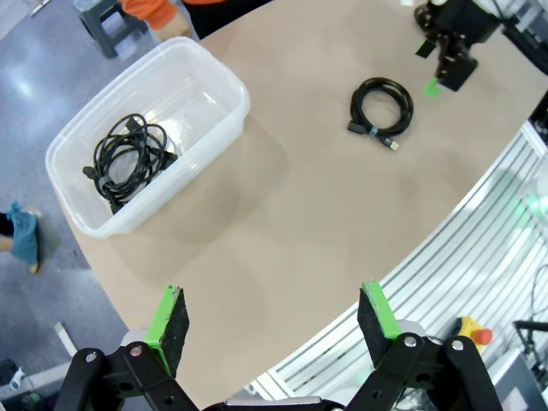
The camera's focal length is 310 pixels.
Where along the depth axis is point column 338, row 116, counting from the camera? 54.8 cm
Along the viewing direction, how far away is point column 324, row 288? 49.2 cm
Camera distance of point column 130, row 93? 48.9 cm
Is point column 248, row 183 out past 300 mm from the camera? yep
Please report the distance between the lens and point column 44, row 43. 175.0 cm
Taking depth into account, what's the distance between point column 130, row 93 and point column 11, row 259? 172.8 cm
